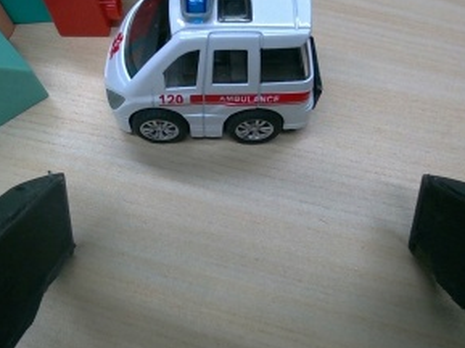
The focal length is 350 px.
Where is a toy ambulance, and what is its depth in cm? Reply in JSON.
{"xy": [213, 73], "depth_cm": 8.8}
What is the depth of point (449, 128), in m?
0.114
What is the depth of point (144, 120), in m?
0.101
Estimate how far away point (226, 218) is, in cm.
10.0
